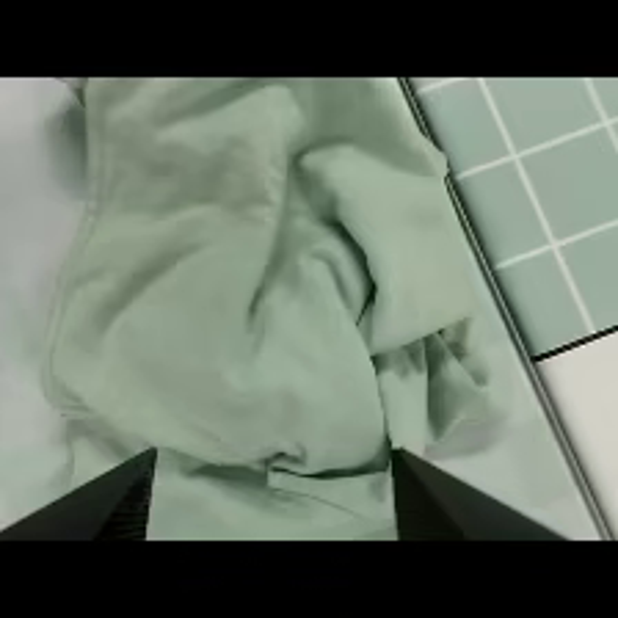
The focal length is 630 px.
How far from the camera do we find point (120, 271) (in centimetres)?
29.4

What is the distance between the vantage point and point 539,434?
0.306m

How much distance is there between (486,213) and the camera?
0.319 metres

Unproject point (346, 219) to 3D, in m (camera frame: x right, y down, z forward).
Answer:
(0.036, -0.058, 0.293)

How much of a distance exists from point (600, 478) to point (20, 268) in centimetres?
30.5

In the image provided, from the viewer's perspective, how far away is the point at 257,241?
290mm

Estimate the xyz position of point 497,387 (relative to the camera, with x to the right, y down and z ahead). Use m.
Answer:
(0.113, 0.021, 0.311)

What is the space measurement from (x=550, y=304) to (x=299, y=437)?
14.4cm

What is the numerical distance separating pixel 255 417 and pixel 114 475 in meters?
0.114

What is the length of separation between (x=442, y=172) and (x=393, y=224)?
1.68 inches

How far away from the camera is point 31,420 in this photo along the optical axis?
31.7 cm

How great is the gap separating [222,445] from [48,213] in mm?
156

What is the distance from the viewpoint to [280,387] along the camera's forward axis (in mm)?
274

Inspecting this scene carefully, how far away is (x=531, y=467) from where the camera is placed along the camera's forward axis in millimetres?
300

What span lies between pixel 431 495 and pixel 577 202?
22.1cm

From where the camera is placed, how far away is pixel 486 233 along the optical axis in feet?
1.045

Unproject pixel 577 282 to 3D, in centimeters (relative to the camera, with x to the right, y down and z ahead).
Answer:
(15.3, -3.0, 31.3)

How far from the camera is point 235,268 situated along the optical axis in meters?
0.286
